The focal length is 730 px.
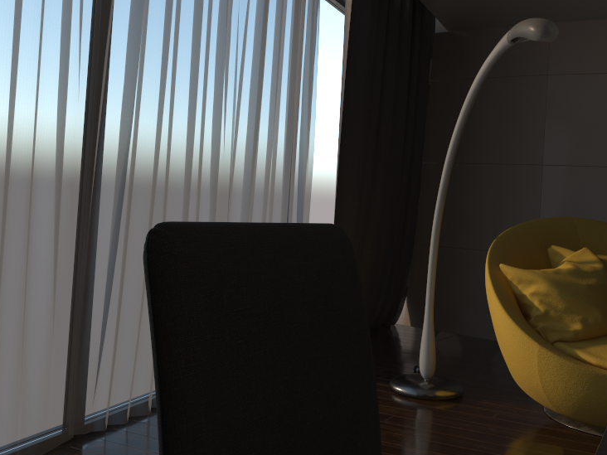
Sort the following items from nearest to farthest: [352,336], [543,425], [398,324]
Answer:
1. [352,336]
2. [543,425]
3. [398,324]

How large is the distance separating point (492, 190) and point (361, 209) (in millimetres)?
1437

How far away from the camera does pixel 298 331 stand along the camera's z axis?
742mm

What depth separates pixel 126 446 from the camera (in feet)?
9.65

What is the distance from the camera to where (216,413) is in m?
0.61

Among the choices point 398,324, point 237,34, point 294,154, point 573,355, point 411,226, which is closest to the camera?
point 573,355

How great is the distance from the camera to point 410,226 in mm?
5838

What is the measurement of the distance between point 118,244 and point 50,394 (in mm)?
642

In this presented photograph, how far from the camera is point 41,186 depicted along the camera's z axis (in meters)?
2.65

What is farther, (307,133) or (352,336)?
(307,133)

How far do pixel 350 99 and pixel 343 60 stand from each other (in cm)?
29

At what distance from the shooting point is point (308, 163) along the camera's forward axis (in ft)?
15.7

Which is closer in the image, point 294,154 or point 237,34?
point 237,34

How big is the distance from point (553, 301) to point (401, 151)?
2189mm

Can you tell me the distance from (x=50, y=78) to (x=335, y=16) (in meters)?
3.03

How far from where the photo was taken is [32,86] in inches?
100

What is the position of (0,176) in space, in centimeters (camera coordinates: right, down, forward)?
(-98, -17, 243)

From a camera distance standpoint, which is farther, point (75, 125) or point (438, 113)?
point (438, 113)

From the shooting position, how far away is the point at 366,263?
16.7 ft

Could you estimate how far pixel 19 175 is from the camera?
2558 millimetres

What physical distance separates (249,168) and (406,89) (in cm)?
187

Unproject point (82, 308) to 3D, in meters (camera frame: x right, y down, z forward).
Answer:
(-0.86, 0.31, 2.92)

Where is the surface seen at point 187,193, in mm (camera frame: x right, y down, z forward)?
(-535, -160, 3437)
